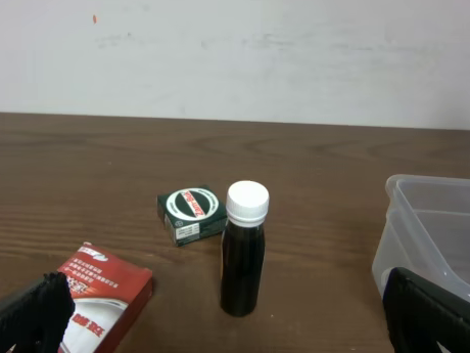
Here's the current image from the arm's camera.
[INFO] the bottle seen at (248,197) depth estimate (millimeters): 230
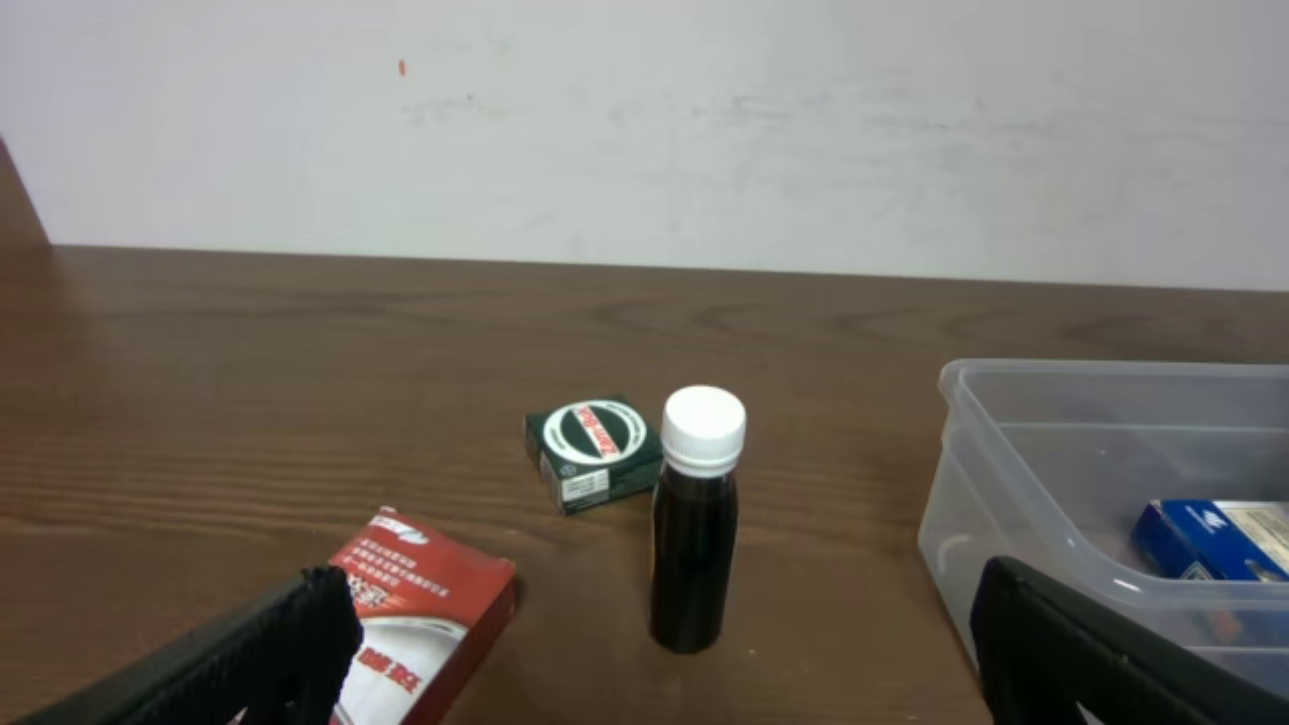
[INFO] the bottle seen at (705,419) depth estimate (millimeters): 229
